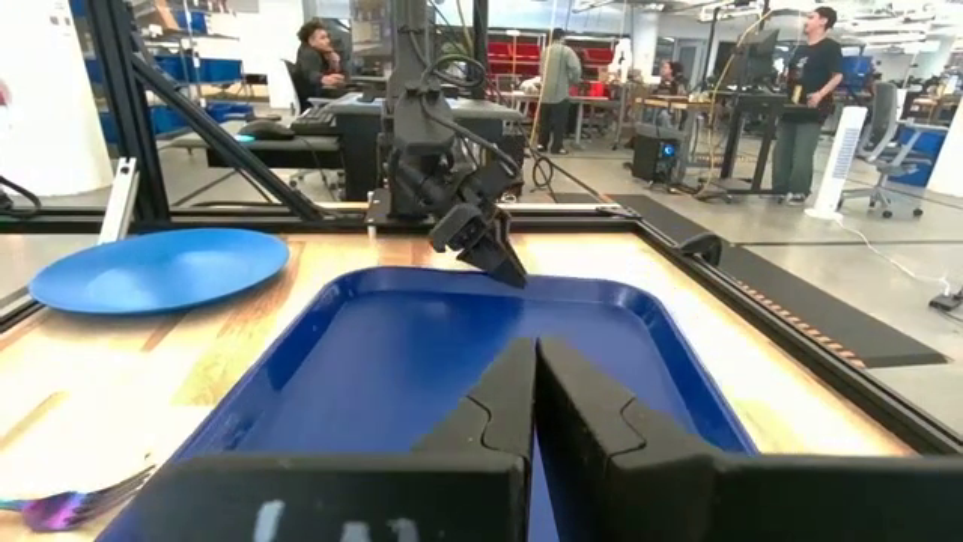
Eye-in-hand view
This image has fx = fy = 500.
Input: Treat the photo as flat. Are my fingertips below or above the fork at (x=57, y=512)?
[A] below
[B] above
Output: B
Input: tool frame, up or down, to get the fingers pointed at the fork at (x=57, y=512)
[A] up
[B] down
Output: B
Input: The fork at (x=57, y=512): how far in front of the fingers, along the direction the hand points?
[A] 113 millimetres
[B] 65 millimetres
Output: A
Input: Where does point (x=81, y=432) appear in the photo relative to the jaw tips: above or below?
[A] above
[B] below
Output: B
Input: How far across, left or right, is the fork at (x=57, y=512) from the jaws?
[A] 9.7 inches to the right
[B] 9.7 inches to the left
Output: B
